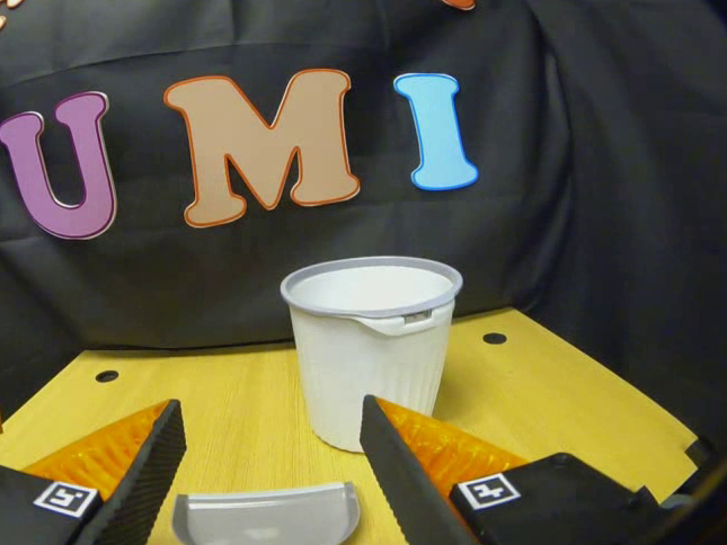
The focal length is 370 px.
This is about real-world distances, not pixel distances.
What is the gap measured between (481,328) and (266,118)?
69.1 centimetres

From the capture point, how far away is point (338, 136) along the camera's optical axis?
24.88 inches

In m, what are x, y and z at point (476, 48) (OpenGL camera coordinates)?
(0.301, 0.556, -0.649)

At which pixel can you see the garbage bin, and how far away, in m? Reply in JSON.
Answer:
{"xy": [370, 347], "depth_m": 0.367}

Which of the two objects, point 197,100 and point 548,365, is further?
point 548,365

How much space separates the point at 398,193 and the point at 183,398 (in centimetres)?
61.6

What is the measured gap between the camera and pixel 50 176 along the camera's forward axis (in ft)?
1.513

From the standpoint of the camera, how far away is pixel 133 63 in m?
0.448

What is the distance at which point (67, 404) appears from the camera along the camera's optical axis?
1.581 feet

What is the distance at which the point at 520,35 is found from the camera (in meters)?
0.654

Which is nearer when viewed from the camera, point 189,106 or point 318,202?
point 189,106

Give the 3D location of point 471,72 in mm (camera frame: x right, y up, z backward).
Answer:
(274, 485, -665)

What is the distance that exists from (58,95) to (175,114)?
0.813 ft

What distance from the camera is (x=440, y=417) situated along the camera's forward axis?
516 mm

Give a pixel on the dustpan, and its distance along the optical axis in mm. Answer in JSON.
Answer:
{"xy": [266, 526], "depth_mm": 303}

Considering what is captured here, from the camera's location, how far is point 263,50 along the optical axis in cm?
52.5

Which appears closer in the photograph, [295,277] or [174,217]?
[295,277]

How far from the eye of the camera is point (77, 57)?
38.6cm

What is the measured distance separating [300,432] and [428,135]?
2.165ft
